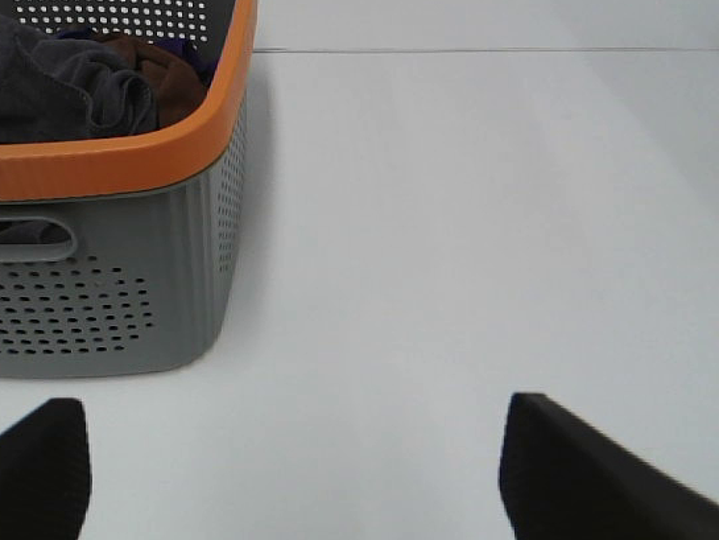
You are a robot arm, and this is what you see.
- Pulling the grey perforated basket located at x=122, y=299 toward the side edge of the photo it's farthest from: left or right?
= right
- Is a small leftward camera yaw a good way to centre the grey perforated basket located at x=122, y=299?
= yes
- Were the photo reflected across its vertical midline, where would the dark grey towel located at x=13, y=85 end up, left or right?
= right
